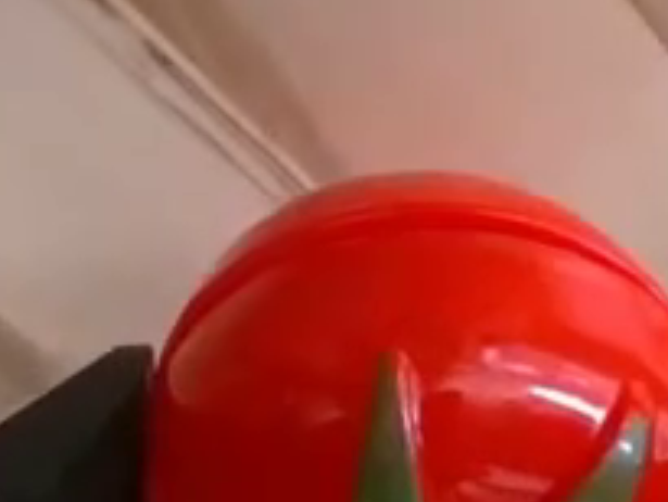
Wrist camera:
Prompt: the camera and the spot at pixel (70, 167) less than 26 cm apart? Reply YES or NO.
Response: YES

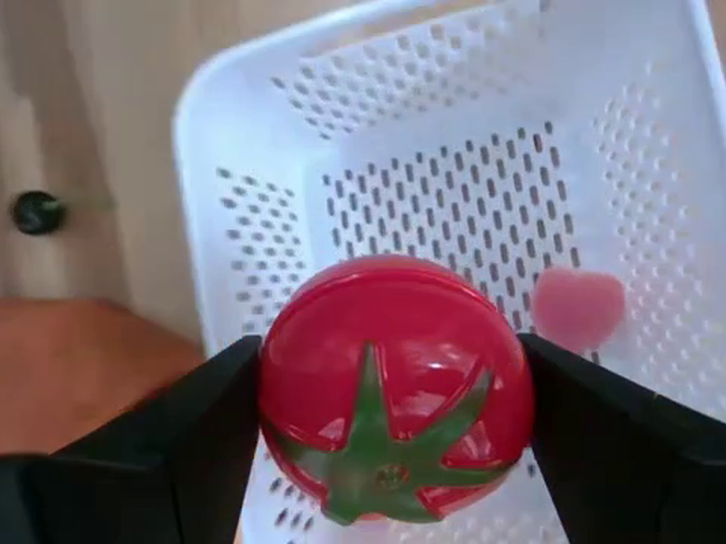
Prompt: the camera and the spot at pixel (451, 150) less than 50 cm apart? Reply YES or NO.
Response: YES

